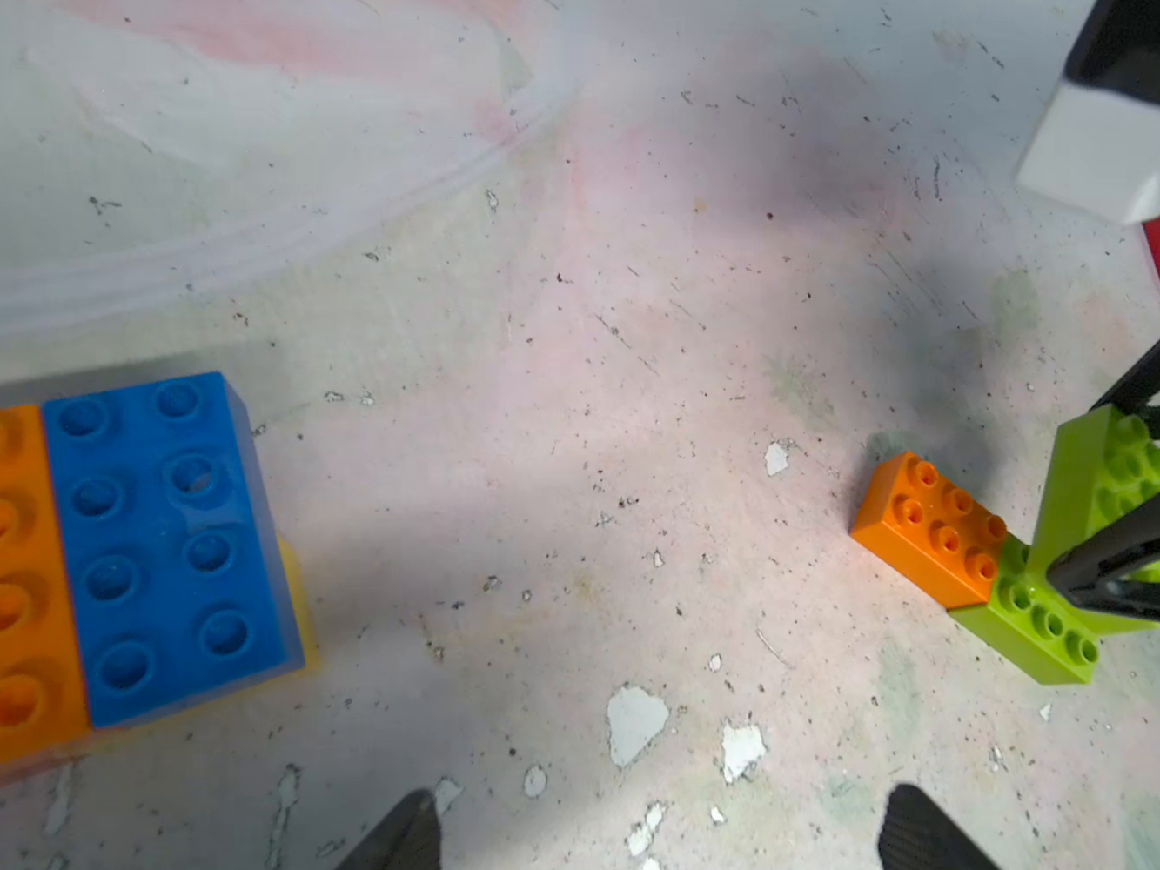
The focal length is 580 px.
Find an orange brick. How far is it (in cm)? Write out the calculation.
Location: (938, 538)
Opposite edges: (902, 574), (966, 491)
Size in pixels = √((966 − 902)² + (574 − 491)²) = 105 px
True size ≈ 3.6 cm
Distance = focal length × true size ÷ size in pixels = 580 × 3.6 ÷ 105 = 19.9 cm
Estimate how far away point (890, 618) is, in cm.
21.1
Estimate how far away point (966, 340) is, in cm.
26.7
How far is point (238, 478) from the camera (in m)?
0.126
